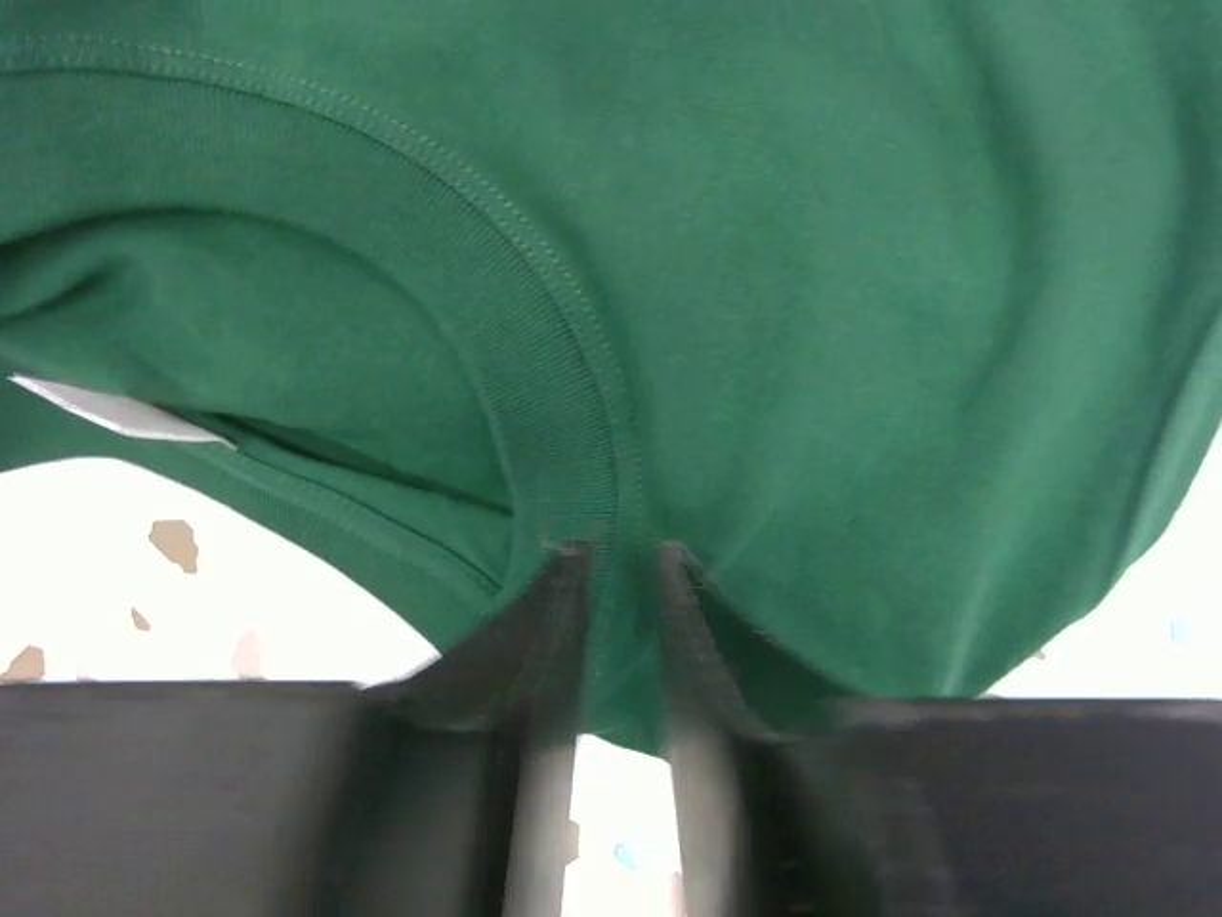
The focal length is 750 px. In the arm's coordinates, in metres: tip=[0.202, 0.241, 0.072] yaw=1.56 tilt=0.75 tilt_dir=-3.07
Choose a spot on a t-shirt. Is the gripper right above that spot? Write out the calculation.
T-shirt: pixel (829, 295)
Spot straight below the gripper: (625, 543)
Gap right in the image ≈ 0.041 m
Gap up in the image ≈ 0.051 m
Image right, in the arm's axes = (cos(yaw), sin(yaw)) = (cos(1.56), sin(1.56)) = (0.011, 1.000)
Image up, in the arm's axes = (-sin(yaw), cos(yaw)) = (-1.000, 0.011)
Move = gap right × image right + gap up × image up = 0.041 × (0.011, 1.000) + 0.051 × (-1.000, 0.011) = (-0.051, 0.042) m
Goal = tip + move = (0.202, 0.241) + (-0.051, 0.042) = (0.151, 0.283) m
Distance to move = √((-0.051)² + 0.042²) = 0.066 m
Lined up (within 0.02 m)? 0.066 ≥ 0.02, so no
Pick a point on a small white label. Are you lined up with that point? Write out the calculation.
Small white label: pixel (128, 419)
Spot straight below the gripper: (625, 543)
Gap right in the image ≈ -0.106 m
Gap up in the image ≈ 0.027 m
Image right, in the arm's axes = (cos(yaw), sin(yaw)) = (cos(1.56), sin(1.56)) = (0.011, 1.000)
Image up, in the arm's axes = (-sin(yaw), cos(yaw)) = (-1.000, 0.011)
Move = gap right × image right + gap up × image up = -0.106 × (0.011, 1.000) + 0.027 × (-1.000, 0.011) = (-0.028, -0.106) m
Goal = tip + move = (0.202, 0.241) + (-0.028, -0.106) = (0.174, 0.135) m
Distance to move = √((-0.028)² + (-0.106)²) = 0.110 m
Lined up (within 0.02 m)? 0.110 ≥ 0.02, so no
